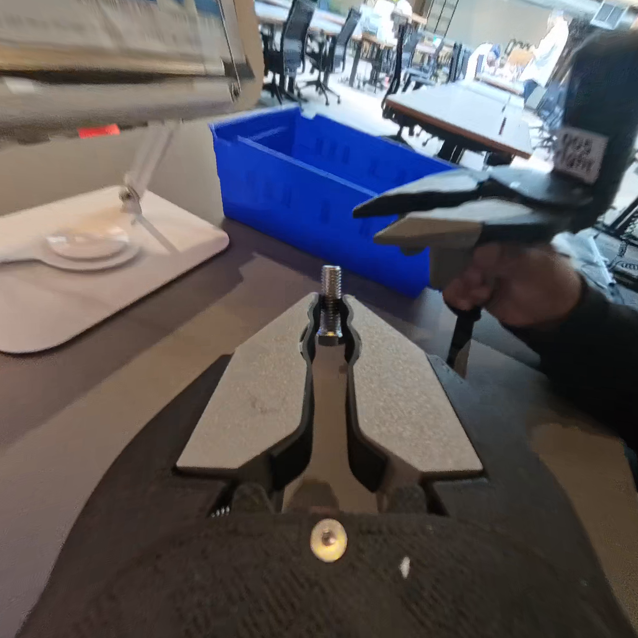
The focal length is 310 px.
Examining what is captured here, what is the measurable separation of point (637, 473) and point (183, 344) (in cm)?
50.3

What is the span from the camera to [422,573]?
45 millimetres

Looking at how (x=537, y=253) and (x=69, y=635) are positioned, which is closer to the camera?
(x=69, y=635)

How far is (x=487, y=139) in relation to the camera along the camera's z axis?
4.718 feet

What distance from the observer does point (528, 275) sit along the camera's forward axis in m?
0.23

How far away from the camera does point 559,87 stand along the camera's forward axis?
14.521 feet

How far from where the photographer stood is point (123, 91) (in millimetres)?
187

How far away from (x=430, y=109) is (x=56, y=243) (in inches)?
71.75

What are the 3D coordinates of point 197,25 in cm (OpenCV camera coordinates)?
(-8.9, -21.6, 23.7)

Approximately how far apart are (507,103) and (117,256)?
389.4cm

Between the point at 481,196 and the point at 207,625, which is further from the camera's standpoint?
the point at 481,196

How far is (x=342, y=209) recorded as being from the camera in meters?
0.32

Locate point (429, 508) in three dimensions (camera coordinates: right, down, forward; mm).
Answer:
(22, 38, 59)

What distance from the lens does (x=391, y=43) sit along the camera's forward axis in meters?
4.43

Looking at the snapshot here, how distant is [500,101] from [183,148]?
363.3 cm

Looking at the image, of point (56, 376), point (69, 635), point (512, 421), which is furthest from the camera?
point (512, 421)

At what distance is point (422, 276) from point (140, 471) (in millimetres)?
320

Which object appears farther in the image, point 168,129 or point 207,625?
point 168,129

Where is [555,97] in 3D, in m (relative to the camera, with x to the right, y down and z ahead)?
(3.530, -3.280, 4.504)

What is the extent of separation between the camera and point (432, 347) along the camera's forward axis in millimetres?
317

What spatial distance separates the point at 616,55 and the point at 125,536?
289mm

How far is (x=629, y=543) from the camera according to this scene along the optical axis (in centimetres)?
21.3

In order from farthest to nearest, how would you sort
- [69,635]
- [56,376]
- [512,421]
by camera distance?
[512,421] → [56,376] → [69,635]
